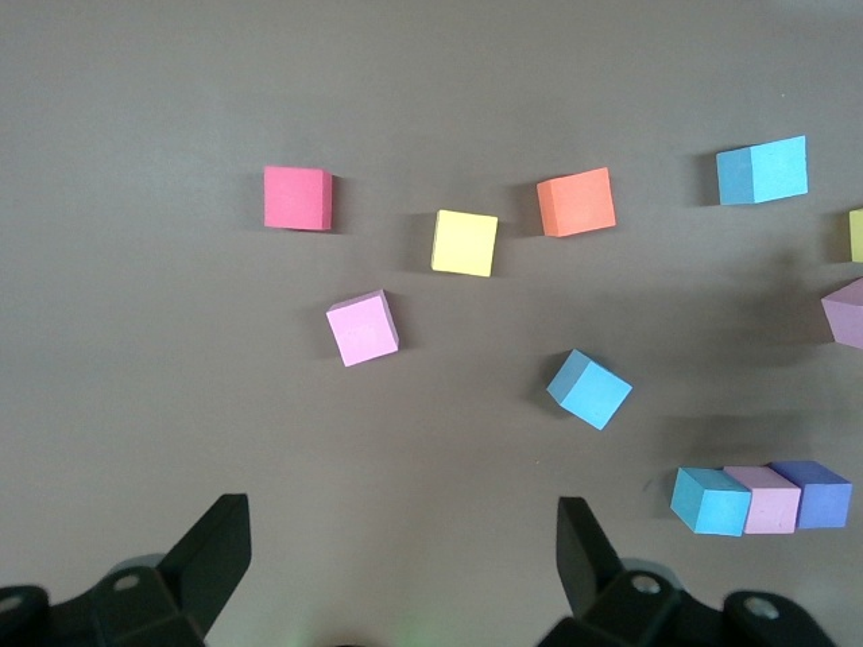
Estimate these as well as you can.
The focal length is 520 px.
### If someone named the wrong side of the purple foam cube at pixel x=825, y=499 for the pink block at pixel x=298, y=194 from the camera's view, which side would a correction say: left or right?
Left.

### If the light blue foam cube at pixel x=708, y=499 and the pink block at pixel x=298, y=194 were accidentally swapped, on which side of the pink block at pixel x=298, y=194 would the light blue foam cube at pixel x=708, y=499 then be, left or right?
Left.

### Cropping in from just one edge, from which edge, top or bottom, would the pink block at pixel x=298, y=194 survive longer than the purple foam cube at pixel x=825, y=499?
Bottom.

### Pushing it away from the image centre, which direction does the purple foam cube at pixel x=825, y=499 go: left or right?
Right.

